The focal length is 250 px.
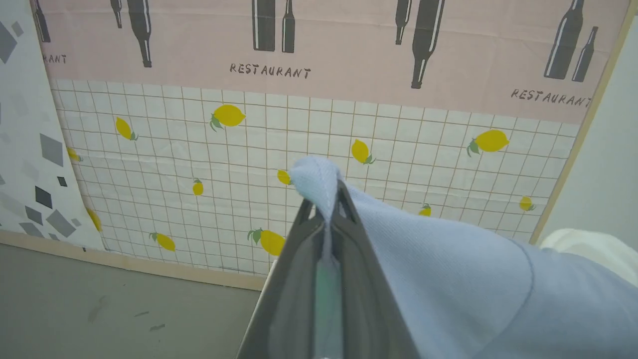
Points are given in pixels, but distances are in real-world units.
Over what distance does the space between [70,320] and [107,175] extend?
43.0 centimetres

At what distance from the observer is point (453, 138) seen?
53.6 cm

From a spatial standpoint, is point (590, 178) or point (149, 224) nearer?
point (590, 178)

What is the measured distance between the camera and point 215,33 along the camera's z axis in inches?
19.47

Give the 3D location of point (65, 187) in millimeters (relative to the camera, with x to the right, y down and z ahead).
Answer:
(-756, 54, 685)

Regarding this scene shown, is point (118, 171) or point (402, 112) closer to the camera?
point (402, 112)

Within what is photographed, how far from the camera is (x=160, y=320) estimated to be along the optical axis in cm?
66.3

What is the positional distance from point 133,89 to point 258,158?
1.088ft

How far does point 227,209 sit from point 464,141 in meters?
0.613

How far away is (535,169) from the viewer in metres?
0.542

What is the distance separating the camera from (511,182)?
55.9 centimetres

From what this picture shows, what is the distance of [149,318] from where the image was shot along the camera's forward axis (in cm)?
66.9

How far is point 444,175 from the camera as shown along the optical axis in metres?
0.568

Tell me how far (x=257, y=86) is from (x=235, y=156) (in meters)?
0.180

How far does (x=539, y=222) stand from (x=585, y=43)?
1.345 feet

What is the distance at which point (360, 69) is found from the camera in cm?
49.9

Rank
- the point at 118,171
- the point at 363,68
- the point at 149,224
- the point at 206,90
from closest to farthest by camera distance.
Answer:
the point at 363,68 < the point at 206,90 < the point at 118,171 < the point at 149,224

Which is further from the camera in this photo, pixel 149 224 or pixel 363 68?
pixel 149 224

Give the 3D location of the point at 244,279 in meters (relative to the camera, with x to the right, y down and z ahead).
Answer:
(-0.236, 0.350, 0.763)

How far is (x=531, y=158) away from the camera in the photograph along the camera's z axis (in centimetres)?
53.4

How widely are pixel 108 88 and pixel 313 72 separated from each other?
0.494m

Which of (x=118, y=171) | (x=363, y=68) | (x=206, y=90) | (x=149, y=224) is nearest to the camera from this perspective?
(x=363, y=68)

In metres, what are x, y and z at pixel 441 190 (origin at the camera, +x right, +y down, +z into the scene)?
(0.296, 0.050, 0.583)
